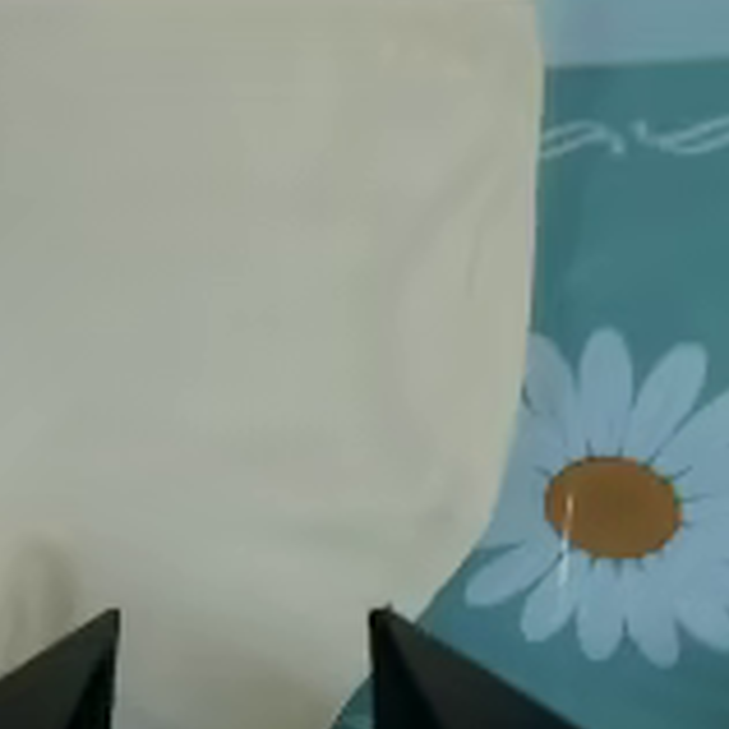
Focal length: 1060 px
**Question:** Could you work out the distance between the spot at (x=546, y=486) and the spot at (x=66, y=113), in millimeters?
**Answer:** 191 mm.

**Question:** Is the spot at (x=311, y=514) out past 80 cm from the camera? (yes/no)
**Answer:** No.

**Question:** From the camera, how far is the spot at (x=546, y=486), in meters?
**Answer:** 0.343 m.

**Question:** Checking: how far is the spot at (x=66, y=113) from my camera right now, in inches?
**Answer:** 12.8 in.

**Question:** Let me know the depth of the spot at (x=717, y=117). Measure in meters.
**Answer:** 0.286 m.

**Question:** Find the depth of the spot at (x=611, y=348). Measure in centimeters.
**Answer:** 32.0 cm.

